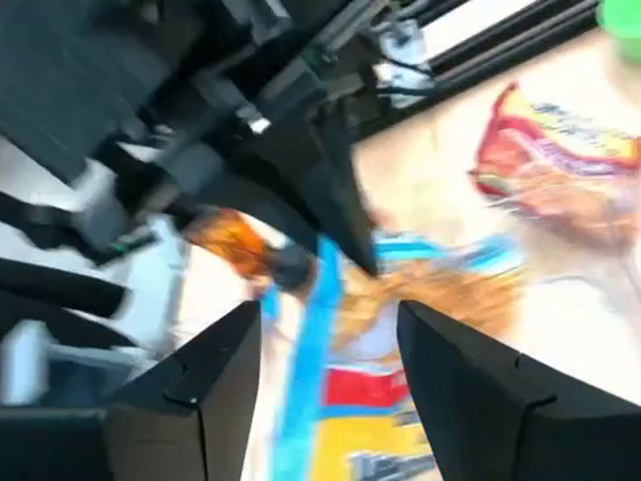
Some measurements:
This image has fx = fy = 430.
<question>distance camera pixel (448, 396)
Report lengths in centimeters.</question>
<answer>8.2 centimeters</answer>
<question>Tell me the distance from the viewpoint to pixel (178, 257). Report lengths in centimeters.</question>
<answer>69.2 centimeters</answer>
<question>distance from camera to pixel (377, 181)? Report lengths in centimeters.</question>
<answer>56.4 centimeters</answer>
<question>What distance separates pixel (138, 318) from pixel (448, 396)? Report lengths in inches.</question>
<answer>60.6 inches</answer>
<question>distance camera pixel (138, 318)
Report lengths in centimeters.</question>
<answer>145.1 centimeters</answer>
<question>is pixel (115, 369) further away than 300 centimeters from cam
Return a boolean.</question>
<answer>False</answer>
